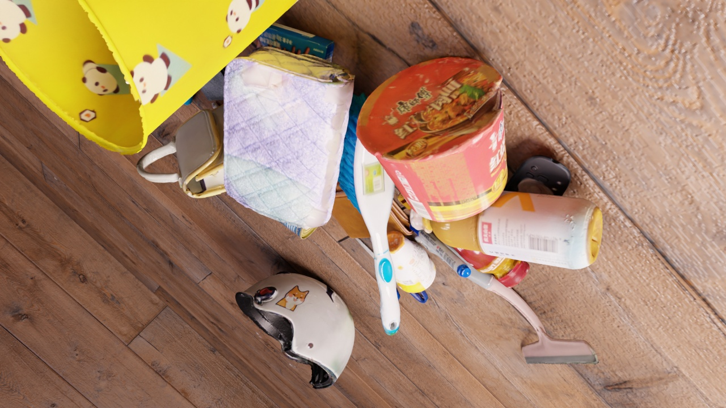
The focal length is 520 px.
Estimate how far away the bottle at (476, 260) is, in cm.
62.7
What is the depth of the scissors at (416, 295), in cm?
87.4
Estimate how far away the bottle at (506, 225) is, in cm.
53.2
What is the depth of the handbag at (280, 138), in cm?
59.2
